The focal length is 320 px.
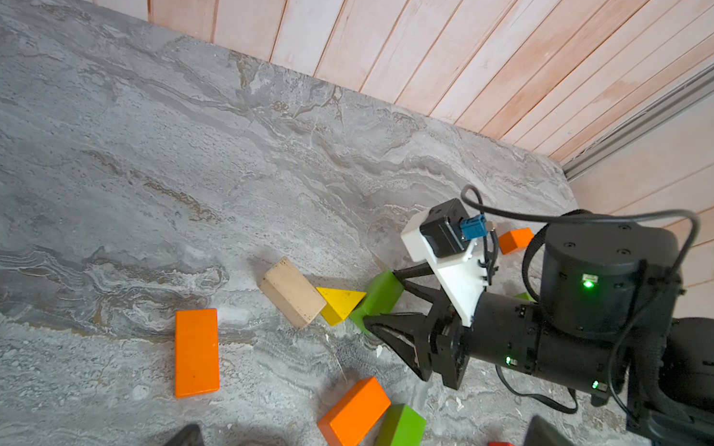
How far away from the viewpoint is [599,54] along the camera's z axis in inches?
21.71

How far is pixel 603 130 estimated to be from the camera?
721 mm

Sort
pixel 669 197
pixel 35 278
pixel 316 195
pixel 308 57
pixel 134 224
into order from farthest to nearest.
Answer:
pixel 669 197 → pixel 308 57 → pixel 316 195 → pixel 134 224 → pixel 35 278

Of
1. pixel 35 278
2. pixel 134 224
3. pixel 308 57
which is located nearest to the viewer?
pixel 35 278

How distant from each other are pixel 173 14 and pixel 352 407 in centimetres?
44.0

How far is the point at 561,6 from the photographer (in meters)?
0.47

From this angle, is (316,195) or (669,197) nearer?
(316,195)

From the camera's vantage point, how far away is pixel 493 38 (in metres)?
0.49

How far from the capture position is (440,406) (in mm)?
344

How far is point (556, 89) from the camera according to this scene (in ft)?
1.96

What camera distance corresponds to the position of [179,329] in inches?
9.47

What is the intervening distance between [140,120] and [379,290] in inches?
11.23

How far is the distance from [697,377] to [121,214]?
434mm

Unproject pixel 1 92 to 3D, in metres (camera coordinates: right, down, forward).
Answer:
(-0.295, -0.101, 0.284)

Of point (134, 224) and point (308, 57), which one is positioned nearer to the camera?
point (134, 224)

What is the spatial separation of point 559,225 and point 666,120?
69.5cm

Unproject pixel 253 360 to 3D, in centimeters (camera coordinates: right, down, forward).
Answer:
(-9.1, 11.4, 27.9)

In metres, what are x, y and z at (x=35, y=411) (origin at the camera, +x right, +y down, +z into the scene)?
(-0.209, 0.116, 0.206)

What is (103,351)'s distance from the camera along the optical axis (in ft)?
0.77

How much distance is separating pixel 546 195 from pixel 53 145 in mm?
757

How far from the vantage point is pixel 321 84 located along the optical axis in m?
0.48

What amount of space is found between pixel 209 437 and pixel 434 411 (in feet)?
0.73

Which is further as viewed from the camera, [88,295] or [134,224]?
[134,224]
